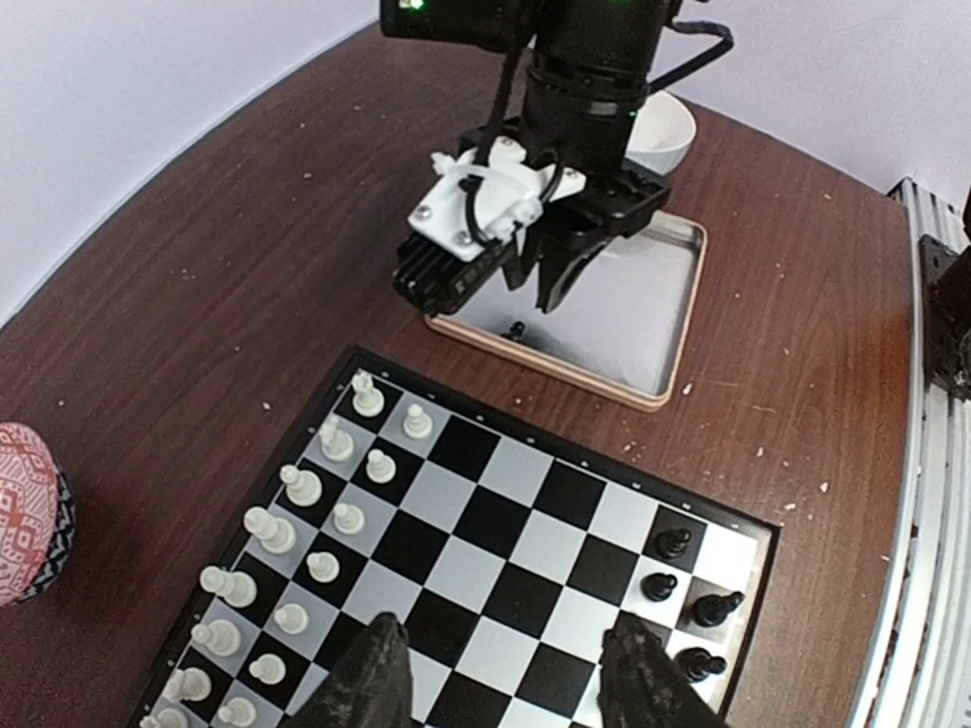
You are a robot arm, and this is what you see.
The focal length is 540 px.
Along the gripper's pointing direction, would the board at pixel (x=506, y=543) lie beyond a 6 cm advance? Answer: Yes.
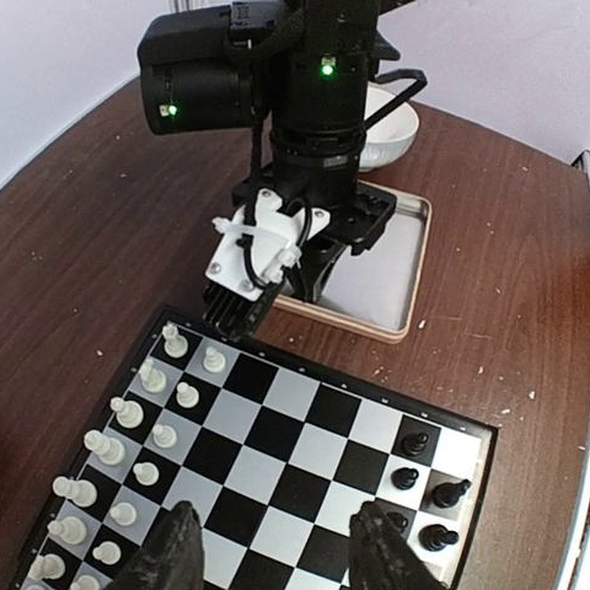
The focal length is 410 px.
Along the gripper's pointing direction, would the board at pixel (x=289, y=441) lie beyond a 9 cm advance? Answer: Yes.
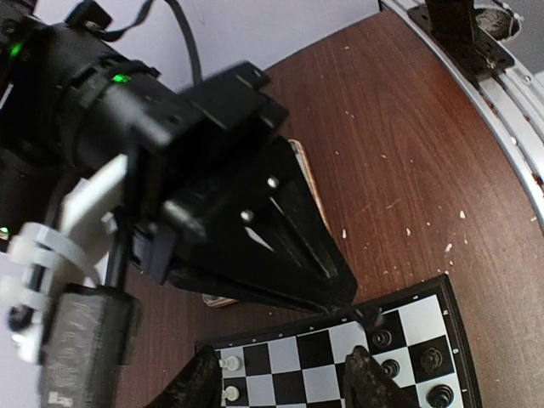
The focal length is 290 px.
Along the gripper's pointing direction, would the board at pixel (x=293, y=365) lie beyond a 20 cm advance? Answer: No.
